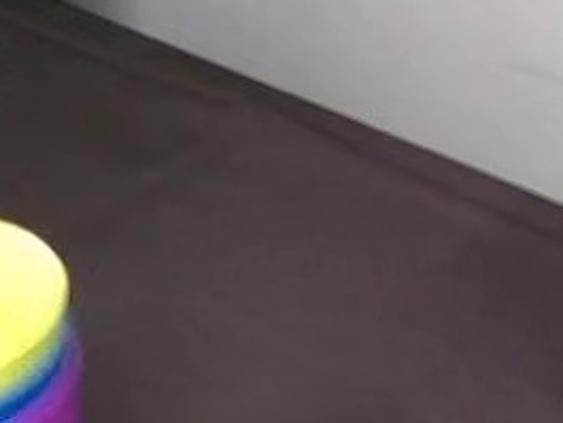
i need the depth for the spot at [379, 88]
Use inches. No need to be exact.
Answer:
33 in
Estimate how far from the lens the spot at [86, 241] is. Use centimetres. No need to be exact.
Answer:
42 cm
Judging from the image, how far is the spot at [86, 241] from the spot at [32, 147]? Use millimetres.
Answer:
93 mm
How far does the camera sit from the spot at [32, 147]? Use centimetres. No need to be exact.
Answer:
48 cm
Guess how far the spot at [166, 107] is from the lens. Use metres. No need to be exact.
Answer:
0.53 m
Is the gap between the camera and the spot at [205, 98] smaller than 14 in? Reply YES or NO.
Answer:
NO
